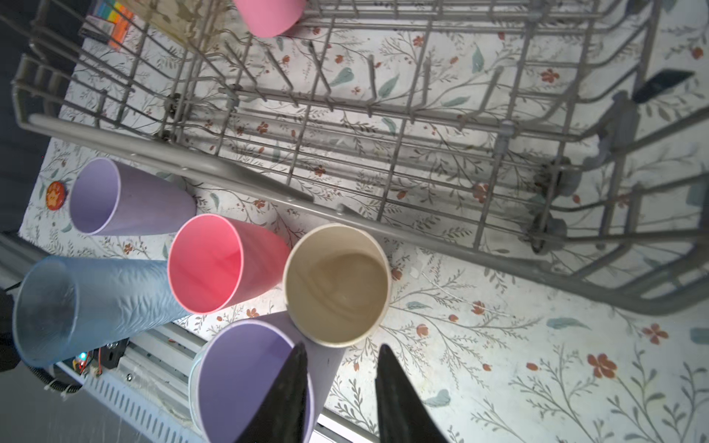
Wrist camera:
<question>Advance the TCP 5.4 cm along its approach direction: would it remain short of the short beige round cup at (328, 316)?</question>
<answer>yep</answer>
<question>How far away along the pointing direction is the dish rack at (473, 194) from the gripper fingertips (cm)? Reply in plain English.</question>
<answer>The approach depth from the fingertips to the dish rack at (473, 194) is about 17.1 cm.</answer>
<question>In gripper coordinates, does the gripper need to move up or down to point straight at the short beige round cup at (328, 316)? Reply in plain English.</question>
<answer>In the tool frame, the vertical direction toward the short beige round cup at (328, 316) is down.</answer>
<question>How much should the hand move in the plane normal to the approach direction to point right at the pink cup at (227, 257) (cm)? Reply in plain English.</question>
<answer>The in-plane displacement from the gripper axis to the pink cup at (227, 257) amounts to 12.6 cm left and 7.9 cm down.</answer>
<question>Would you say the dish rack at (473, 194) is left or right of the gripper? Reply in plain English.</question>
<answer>Aligning the TCP with the dish rack at (473, 194) requires a shift to the right.</answer>
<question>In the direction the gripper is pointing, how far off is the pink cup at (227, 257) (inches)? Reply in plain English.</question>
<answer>For the fingertips to be even with the pink cup at (227, 257), the arm must advance 6.7 in.</answer>
